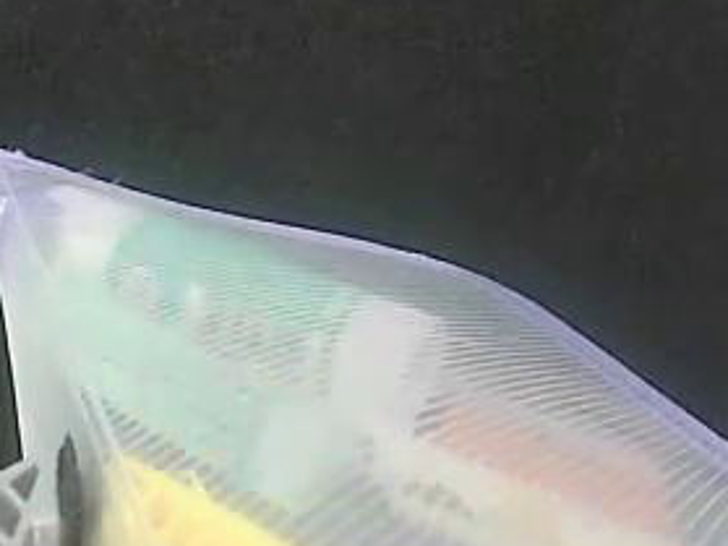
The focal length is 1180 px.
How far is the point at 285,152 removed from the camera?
26.3 cm

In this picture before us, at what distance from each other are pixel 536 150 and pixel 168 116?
3.41 inches

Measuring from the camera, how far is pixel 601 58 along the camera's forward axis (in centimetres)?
28.9

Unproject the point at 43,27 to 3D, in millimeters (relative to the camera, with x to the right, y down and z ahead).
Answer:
(-67, -52, 245)

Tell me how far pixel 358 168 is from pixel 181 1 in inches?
2.12

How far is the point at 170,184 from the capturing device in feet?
0.835

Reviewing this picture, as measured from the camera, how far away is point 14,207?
0.230 metres

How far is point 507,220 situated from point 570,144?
23mm

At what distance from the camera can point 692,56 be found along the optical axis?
0.296 meters

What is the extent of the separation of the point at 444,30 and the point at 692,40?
6.2 cm

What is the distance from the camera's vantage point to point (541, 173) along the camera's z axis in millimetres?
284

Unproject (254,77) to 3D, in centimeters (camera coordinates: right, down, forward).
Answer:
(-2.4, -4.3, 26.1)

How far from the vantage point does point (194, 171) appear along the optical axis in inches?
10.08

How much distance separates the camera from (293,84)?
0.865 ft

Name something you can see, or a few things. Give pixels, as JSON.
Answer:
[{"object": "pouch", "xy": [437, 458]}]
